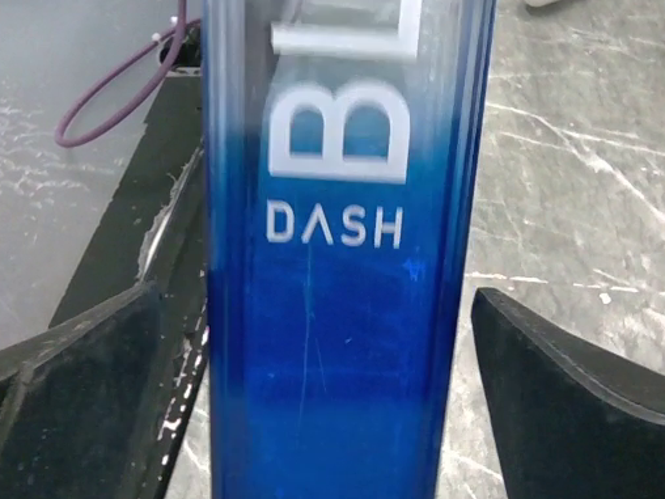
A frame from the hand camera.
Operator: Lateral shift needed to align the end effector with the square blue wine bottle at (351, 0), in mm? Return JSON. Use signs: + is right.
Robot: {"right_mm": 8}
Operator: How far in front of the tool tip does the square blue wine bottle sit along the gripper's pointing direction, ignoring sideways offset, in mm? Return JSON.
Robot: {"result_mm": 17}
